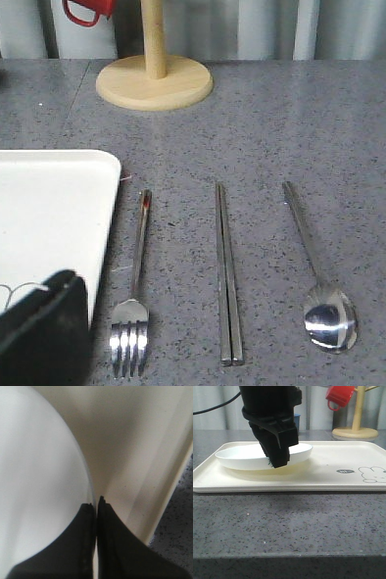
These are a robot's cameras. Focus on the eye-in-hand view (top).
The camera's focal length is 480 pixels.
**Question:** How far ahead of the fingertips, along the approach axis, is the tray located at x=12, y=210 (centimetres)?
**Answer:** about 28.1 cm

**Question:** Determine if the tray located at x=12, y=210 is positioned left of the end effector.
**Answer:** yes

